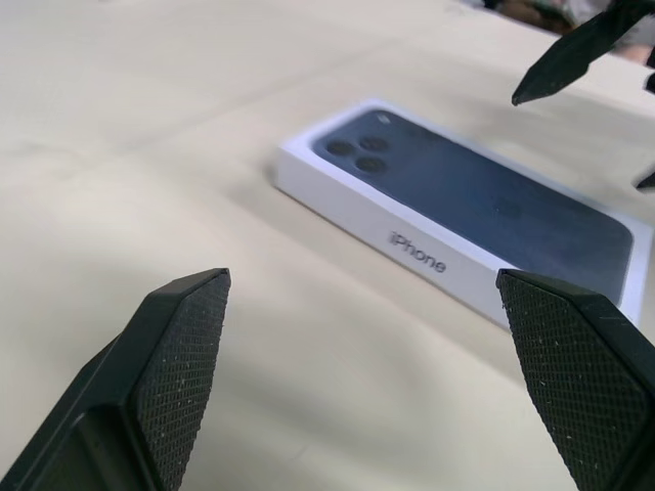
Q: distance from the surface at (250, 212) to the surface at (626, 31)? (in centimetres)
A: around 23.5 centimetres
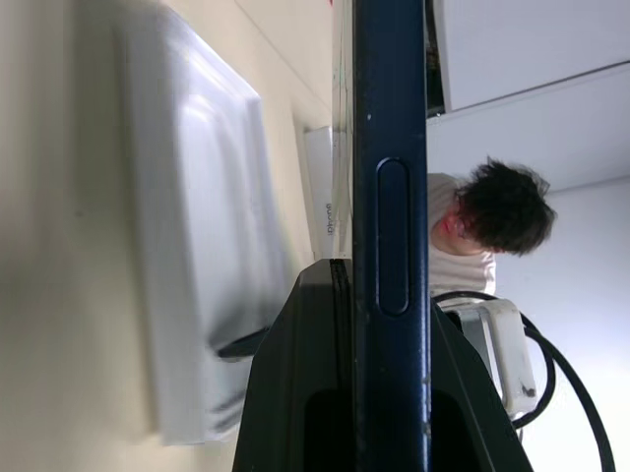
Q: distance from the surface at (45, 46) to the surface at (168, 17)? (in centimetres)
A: around 8.3 centimetres
